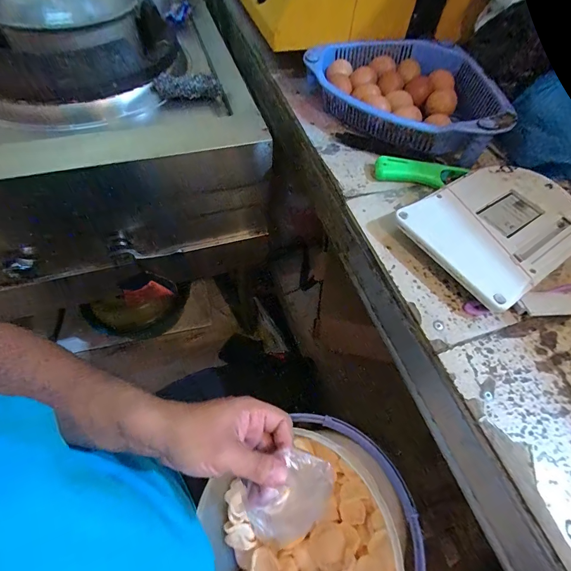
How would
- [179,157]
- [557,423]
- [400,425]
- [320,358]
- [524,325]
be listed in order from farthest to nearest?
1. [320,358]
2. [400,425]
3. [179,157]
4. [524,325]
5. [557,423]

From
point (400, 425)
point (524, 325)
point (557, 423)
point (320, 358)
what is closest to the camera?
point (557, 423)

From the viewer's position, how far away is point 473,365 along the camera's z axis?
0.987 ft

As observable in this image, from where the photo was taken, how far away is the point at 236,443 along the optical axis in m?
0.272

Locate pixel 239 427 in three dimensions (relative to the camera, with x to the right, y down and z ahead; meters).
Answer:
(-0.042, 0.128, 0.288)

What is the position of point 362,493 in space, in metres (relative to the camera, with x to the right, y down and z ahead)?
(0.108, 0.291, 0.449)

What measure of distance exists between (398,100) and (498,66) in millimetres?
156

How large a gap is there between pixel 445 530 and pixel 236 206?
686 millimetres

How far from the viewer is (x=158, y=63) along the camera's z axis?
23.45 inches

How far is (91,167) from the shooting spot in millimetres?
425

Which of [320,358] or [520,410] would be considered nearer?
[520,410]

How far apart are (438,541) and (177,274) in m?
0.702

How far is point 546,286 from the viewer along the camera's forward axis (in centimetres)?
35.5

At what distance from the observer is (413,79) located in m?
0.505

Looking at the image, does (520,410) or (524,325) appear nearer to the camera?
(520,410)

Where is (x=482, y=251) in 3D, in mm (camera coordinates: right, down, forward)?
(212, -37, 343)

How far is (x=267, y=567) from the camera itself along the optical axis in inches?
16.16

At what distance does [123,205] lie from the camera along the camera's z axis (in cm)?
51.3

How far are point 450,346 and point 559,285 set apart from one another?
0.164 metres

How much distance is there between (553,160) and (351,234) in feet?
1.026

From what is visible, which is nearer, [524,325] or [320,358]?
[524,325]

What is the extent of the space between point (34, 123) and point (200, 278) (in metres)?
0.403

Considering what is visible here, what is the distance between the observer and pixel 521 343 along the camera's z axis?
317 millimetres
